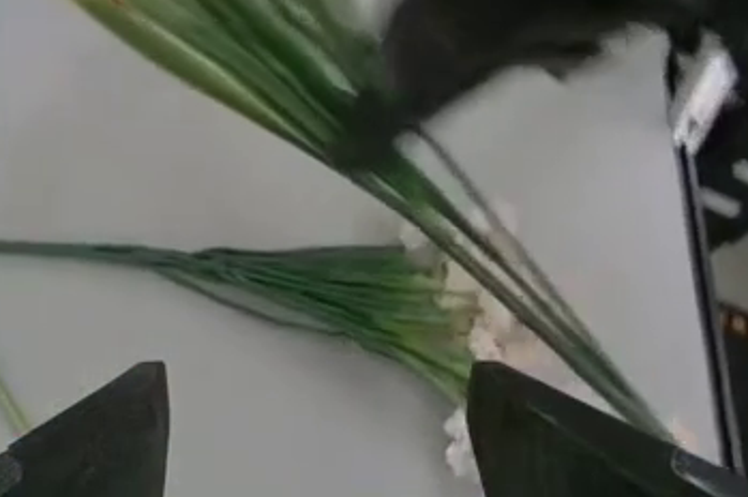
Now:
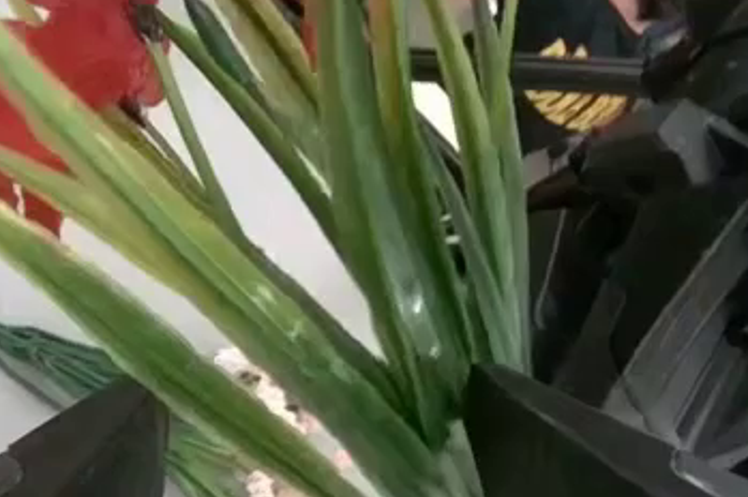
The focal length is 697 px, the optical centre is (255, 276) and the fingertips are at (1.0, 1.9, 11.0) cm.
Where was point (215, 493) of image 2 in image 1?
[439, 361]
